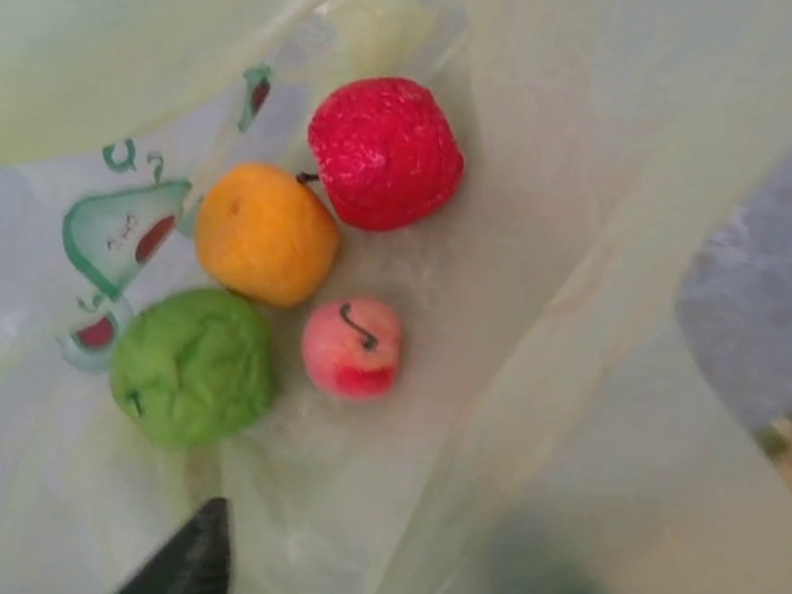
Would light from a torch held at the big orange-yellow fruit at (x=266, y=233) have to travel left or right across the picture to reach the red fruit at (x=388, y=154)? Return JSON.
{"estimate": "right"}
If the big orange-yellow fruit at (x=266, y=233) were packed so it is in the same image column as the red fruit at (x=388, y=154), would that mean pushing it right? Return JSON.
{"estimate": "yes"}
